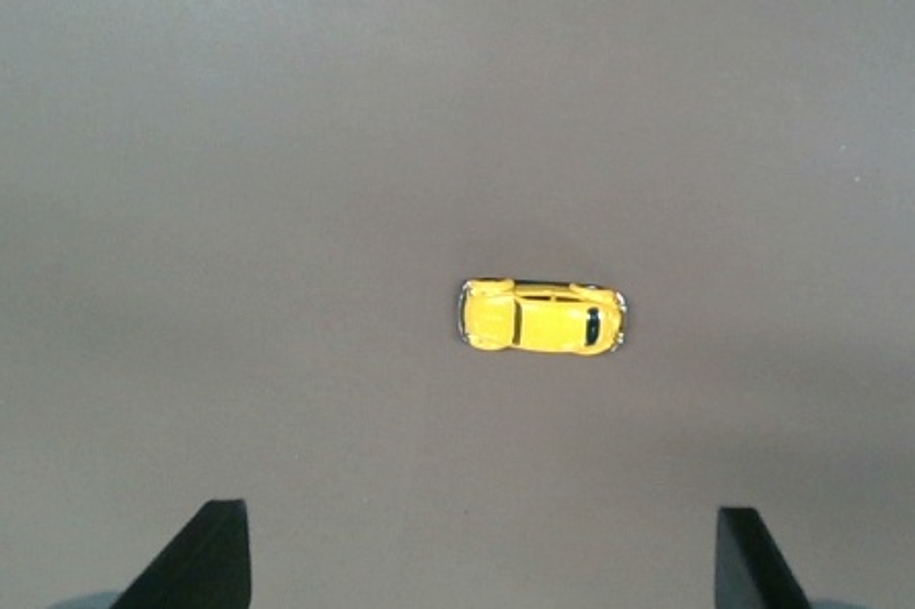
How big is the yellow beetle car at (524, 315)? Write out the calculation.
Real span ~ 11.2 cm
Edges: (458, 311), (624, 321)
Apparent span = sqrt((624 - 458)**2 + (321 - 311)**2) = 166 px
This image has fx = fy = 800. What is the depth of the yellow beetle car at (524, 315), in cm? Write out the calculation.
Depth = focal length * real span / apparent span = 800 * 11.2 / 166 = 54.0 cm
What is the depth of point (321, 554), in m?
0.583
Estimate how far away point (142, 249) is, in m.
0.554
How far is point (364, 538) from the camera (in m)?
0.581
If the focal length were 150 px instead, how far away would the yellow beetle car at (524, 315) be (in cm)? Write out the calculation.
Depth = focal length * real span / apparent span = 150 * 11.2 / 166 = 10.1 cm
